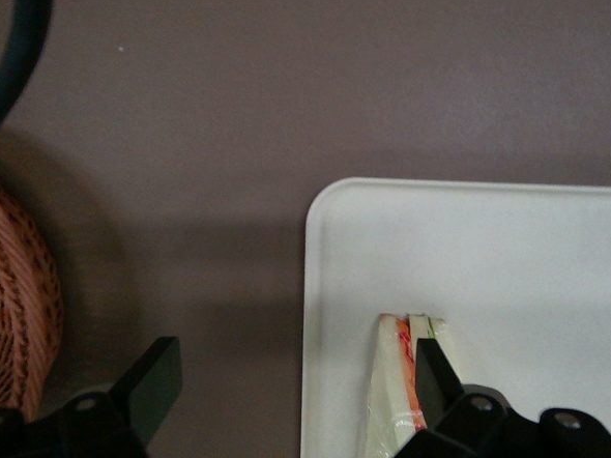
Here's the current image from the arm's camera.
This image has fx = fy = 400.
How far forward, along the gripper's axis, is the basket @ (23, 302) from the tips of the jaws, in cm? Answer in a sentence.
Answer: To be level with the basket @ (23, 302), the gripper must still advance 8.3 centimeters.
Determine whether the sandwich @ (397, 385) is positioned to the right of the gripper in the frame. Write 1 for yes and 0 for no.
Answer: 1
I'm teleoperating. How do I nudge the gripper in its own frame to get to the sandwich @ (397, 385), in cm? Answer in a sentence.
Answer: In the end effector's frame, the offset from the fingertips to the sandwich @ (397, 385) is 5.5 centimeters right, 7.1 centimeters down and 8.0 centimeters forward.
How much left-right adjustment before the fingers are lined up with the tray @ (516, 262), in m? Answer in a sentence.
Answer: To line the gripper up with the tray @ (516, 262), it needs to move 0.139 meters right.
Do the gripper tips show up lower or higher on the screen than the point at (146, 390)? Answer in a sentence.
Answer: In the image, the gripper tips appear higher than the point at (146, 390).
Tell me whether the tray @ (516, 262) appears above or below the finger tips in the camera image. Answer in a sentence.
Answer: In the camera image, the tray @ (516, 262) is above the finger tips.
